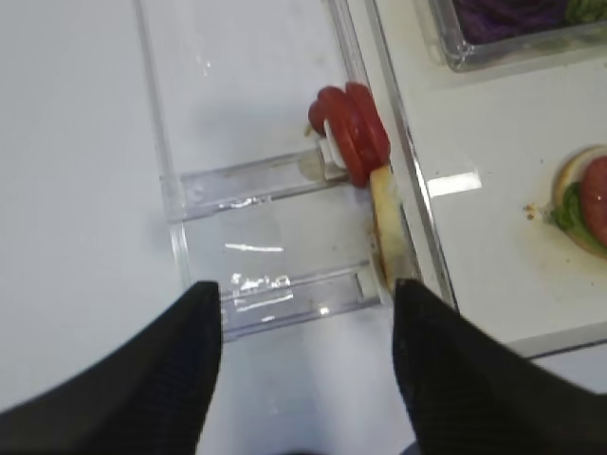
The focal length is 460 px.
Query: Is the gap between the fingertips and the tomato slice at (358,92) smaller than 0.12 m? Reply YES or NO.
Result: NO
